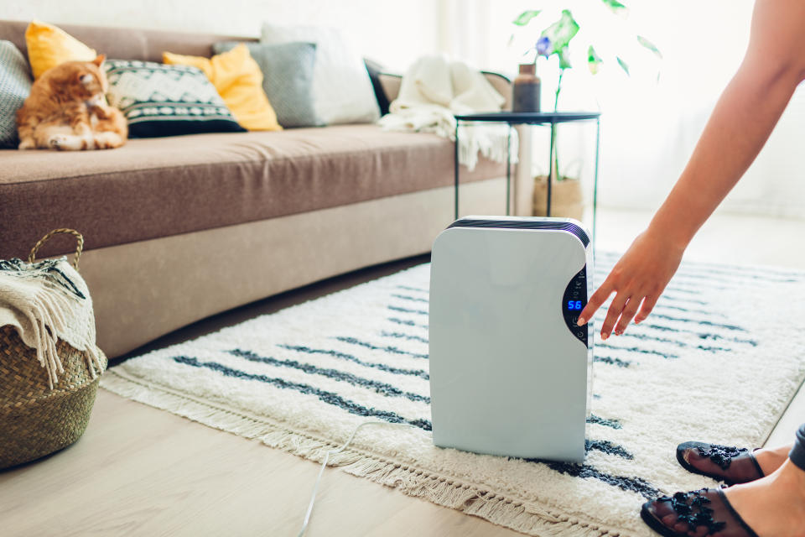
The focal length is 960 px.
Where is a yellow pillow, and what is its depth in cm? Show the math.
Position in the image: (236, 86)
Edges: (163, 52), (282, 127)
Span in pixels = sqrt((282 - 163)**2 + (127 - 52)**2) = 141 px
Physical span ~ 50.7 cm
Depth = focal length * physical span / span in pixels = 960 * 50.7 / 141 = 345.2 cm
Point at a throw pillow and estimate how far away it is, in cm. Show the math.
Position in the image: (166, 100)
Edges: (109, 81), (243, 128)
Span in pixels = sqrt((243 - 109)**2 + (128 - 81)**2) = 142 px
Physical span ~ 46.6 cm
Depth = focal length * physical span / span in pixels = 960 * 46.6 / 142 = 315.0 cm
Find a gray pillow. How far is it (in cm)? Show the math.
Position in the image: (285, 79)
Edges: (259, 43), (318, 125)
Span in pixels = sqrt((318 - 259)**2 + (125 - 43)**2) = 101 px
Physical span ~ 37.6 cm
Depth = focal length * physical span / span in pixels = 960 * 37.6 / 101 = 357.4 cm
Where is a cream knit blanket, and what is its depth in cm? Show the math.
Position in the image: (446, 101)
Edges: (402, 79), (516, 148)
Span in pixels = sqrt((516 - 402)**2 + (148 - 79)**2) = 133 px
Physical span ~ 51.4 cm
Depth = focal length * physical span / span in pixels = 960 * 51.4 / 133 = 371.0 cm
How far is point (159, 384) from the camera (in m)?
2.41
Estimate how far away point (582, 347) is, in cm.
198.6
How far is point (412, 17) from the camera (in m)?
4.89
